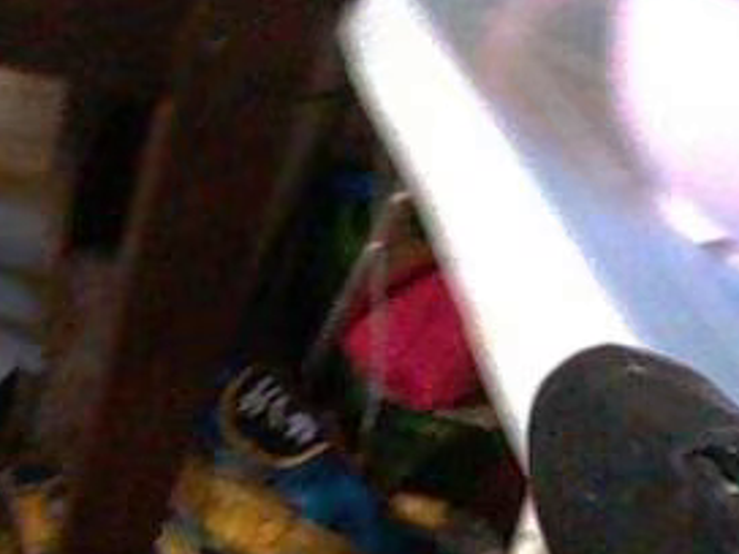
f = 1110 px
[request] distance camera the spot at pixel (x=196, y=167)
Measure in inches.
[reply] Approximately 20.2 inches.
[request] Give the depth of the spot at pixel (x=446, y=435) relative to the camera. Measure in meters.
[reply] 0.986 meters or so.
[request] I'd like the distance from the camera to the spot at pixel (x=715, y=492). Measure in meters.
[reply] 0.078 meters from the camera.
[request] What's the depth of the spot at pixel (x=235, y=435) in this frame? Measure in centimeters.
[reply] The spot at pixel (x=235, y=435) sits about 91.6 centimeters away.
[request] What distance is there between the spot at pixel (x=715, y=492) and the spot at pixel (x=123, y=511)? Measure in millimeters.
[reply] It's about 606 millimeters.
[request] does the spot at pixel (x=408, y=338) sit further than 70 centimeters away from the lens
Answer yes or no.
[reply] Yes
